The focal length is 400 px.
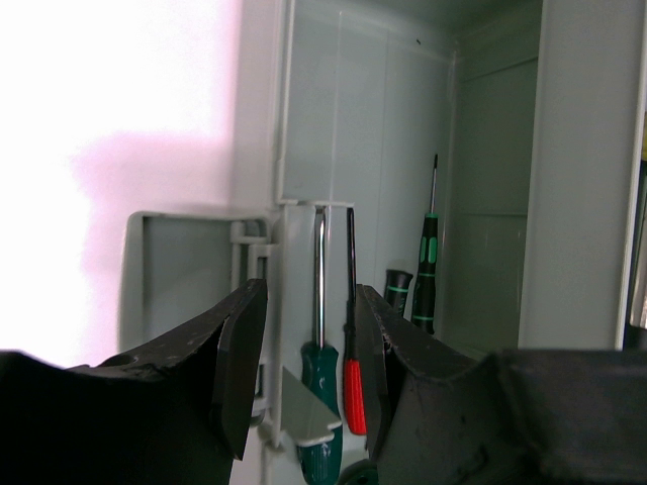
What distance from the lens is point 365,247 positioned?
0.303 m

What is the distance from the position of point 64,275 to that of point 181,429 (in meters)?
0.186

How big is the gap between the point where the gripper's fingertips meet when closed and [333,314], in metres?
0.147

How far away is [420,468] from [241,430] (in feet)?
0.215

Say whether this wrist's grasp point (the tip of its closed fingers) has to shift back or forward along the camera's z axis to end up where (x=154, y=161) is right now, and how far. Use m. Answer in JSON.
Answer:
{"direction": "forward", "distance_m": 0.080}

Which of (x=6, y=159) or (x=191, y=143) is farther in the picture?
(x=191, y=143)

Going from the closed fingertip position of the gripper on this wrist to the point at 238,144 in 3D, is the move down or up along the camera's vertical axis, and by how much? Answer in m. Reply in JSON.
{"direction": "up", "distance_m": 0.081}

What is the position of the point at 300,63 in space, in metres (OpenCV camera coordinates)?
(-0.016, -0.125, 0.270)

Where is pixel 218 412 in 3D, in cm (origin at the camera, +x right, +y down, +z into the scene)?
(-2.3, 3.7, 8.8)

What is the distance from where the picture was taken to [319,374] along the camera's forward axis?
0.271 meters

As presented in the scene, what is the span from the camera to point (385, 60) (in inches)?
11.85

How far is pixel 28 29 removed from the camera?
19.7 centimetres

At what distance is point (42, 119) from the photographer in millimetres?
202

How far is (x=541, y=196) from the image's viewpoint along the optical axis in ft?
0.757

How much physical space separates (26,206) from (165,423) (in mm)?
197

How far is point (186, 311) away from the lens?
0.246m

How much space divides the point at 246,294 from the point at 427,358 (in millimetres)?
66

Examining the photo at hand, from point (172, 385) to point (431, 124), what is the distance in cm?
30.5

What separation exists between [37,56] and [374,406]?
9.15 inches

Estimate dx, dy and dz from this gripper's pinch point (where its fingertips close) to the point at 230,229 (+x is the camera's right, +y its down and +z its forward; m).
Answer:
(-0.054, -0.027, 0.108)

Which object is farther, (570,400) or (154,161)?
(154,161)

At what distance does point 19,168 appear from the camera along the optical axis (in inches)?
7.83

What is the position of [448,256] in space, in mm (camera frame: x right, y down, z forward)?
(103, 8, 328)

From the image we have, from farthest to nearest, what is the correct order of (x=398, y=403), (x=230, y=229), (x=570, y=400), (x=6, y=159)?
(x=230, y=229) → (x=6, y=159) → (x=398, y=403) → (x=570, y=400)

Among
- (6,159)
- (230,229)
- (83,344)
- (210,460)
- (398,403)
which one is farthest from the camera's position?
(230,229)

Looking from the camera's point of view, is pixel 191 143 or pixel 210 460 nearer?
pixel 210 460

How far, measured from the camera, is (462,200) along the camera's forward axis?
0.322 m
